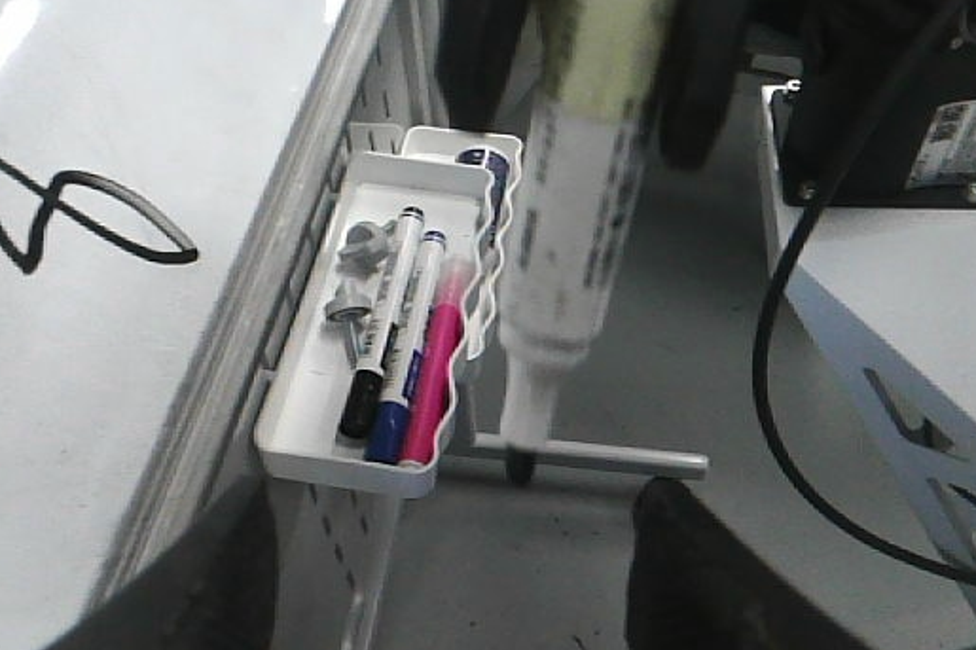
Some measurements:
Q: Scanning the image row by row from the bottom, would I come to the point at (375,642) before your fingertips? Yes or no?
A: yes
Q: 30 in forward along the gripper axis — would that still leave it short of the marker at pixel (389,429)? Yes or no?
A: no
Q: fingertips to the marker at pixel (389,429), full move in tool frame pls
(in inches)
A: left: 1.1 in, then down: 5.8 in, then forward: 11.3 in
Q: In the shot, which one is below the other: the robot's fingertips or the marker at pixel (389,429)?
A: the robot's fingertips
